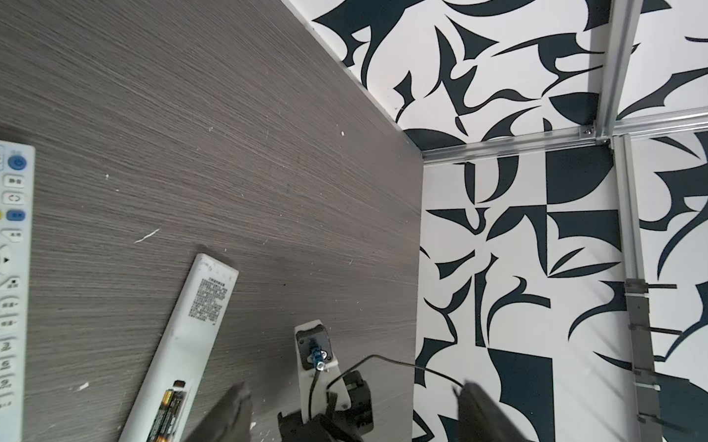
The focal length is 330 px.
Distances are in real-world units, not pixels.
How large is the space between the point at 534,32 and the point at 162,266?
0.614 meters

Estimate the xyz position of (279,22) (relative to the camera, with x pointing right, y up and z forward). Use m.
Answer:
(-0.103, 0.256, 0.452)

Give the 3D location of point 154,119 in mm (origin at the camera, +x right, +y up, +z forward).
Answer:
(-186, 89, 306)

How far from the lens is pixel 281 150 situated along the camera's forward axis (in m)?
0.449

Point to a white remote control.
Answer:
(173,368)

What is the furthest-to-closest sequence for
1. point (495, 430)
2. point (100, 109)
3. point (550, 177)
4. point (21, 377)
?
point (550, 177) > point (100, 109) > point (21, 377) > point (495, 430)

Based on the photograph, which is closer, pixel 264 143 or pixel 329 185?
pixel 264 143

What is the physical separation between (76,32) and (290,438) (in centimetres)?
34.8

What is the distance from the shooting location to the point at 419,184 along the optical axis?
35.18 inches

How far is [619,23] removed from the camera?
46.4 centimetres

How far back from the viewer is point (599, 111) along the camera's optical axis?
2.175ft

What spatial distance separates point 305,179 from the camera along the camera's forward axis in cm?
49.0

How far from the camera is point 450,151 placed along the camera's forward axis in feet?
3.051

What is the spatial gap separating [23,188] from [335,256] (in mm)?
388

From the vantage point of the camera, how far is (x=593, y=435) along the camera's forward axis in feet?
2.211

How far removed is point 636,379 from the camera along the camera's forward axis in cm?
63.6

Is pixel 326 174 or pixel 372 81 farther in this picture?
pixel 372 81

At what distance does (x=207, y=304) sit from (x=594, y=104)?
804 millimetres
